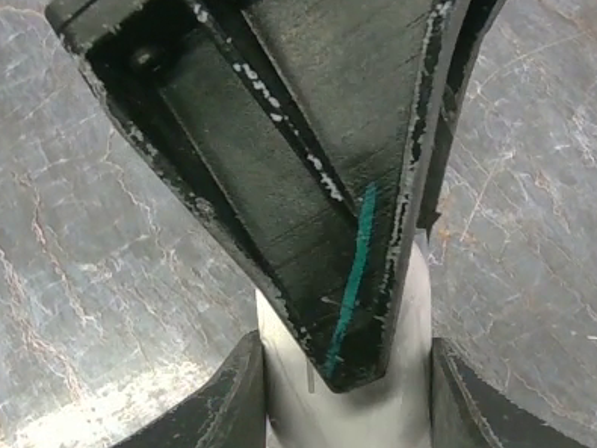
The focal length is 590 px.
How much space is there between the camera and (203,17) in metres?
0.10

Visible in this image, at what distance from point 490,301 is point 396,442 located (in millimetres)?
252

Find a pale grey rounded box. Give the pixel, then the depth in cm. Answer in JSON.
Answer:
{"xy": [343, 442], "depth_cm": 12.3}

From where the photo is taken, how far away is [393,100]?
0.10m

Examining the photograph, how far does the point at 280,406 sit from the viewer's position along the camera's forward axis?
12.1 centimetres

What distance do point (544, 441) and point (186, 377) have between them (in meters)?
0.28

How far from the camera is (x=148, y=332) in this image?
0.35 metres

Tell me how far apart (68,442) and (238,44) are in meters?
0.28

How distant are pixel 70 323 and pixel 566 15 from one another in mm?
431

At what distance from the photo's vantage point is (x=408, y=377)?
0.12m

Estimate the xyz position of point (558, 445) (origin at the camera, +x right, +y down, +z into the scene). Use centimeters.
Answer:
(3.6, 3.1, 7.7)

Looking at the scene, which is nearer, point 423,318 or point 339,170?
point 339,170

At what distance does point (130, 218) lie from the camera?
380 mm

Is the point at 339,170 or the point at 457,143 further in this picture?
the point at 457,143

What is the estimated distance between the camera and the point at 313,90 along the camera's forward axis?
0.11 metres

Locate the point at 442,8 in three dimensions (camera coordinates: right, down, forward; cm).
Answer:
(2.2, -3.2, 8.9)

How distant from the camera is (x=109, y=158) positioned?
1.312 feet
